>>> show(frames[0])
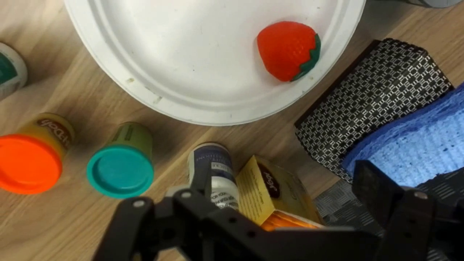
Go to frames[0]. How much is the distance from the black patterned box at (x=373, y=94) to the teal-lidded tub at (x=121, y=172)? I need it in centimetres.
They're about 20.9 centimetres apart.
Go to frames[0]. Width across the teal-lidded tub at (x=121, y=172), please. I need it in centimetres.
Close to 6.3 centimetres.
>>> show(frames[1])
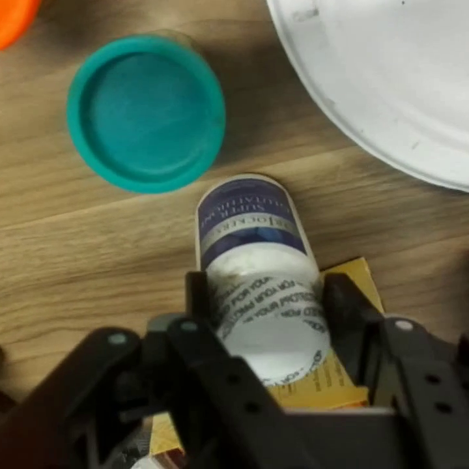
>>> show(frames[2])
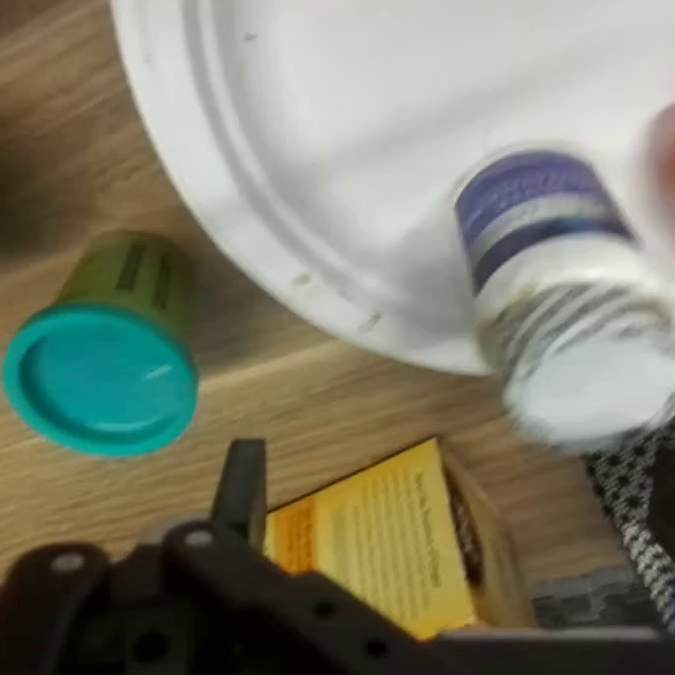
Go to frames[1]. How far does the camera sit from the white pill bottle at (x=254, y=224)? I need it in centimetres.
Around 17.7 centimetres.
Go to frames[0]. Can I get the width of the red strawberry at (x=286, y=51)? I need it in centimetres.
That'd be about 4.7 centimetres.
